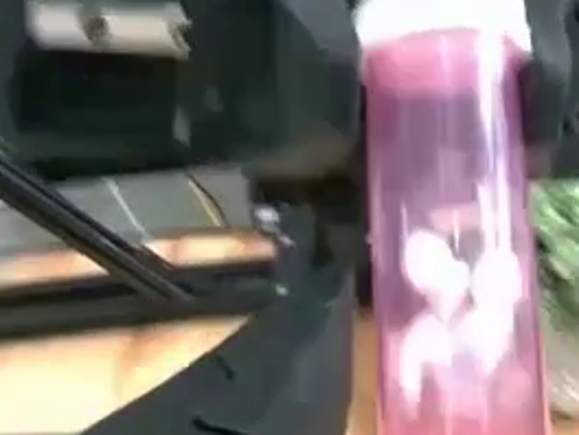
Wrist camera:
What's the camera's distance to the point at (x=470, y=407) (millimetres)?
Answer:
~101 mm.
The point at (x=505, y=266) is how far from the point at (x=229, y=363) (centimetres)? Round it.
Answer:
~5 cm.
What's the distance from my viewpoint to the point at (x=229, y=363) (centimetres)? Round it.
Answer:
~7 cm.
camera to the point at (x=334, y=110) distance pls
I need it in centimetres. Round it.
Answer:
~12 cm.
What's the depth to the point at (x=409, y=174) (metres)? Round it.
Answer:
~0.11 m.
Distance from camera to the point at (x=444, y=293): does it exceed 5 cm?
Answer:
Yes.
